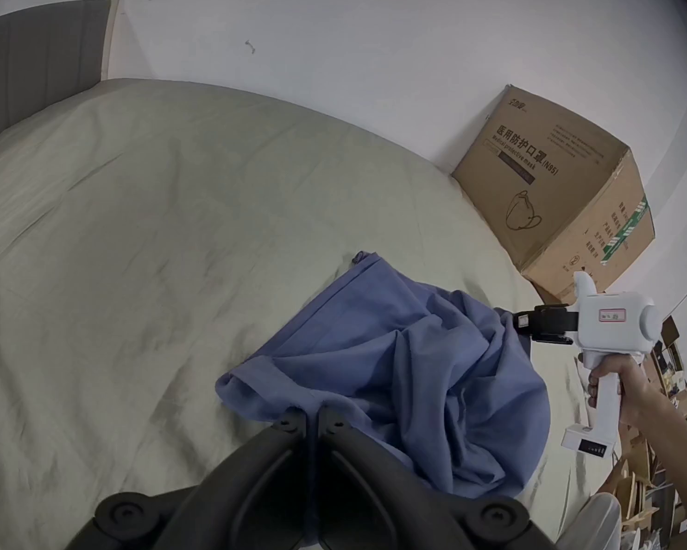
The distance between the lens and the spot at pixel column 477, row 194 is 34.7 in.
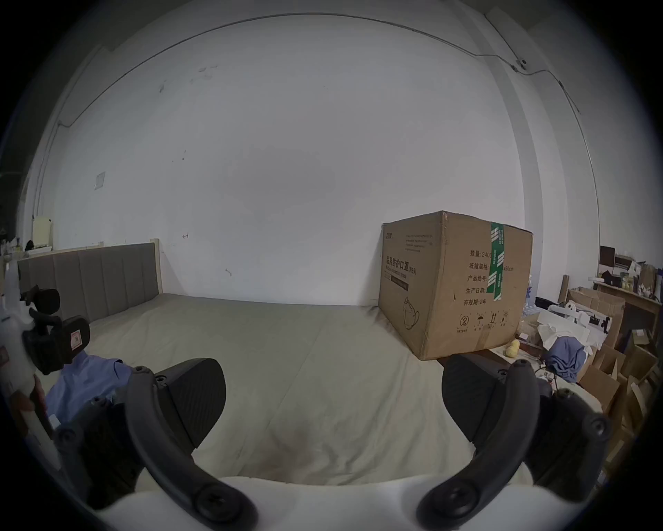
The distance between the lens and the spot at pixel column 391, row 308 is 36.5 in.
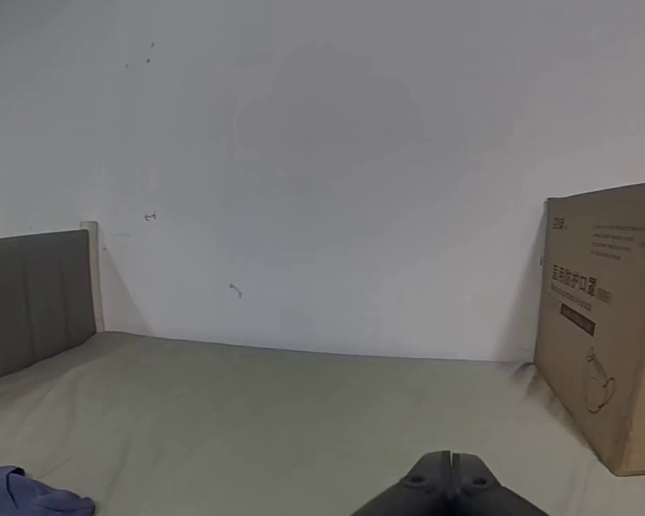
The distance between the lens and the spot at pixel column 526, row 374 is 36.3 in.
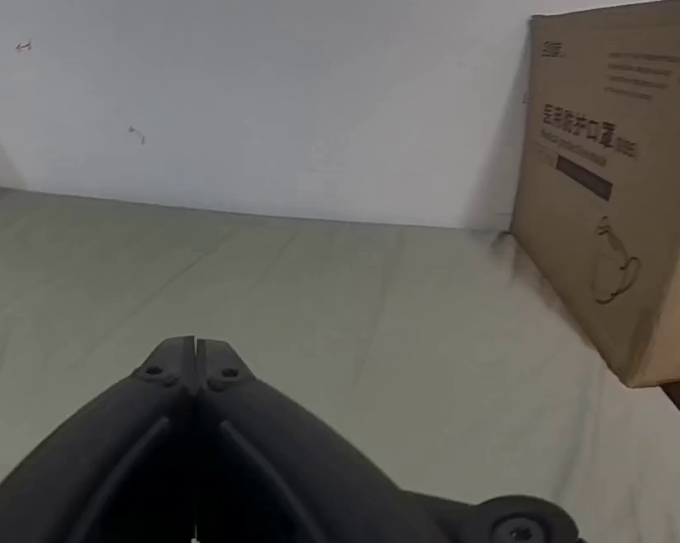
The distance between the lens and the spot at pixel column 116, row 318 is 24.4 in.
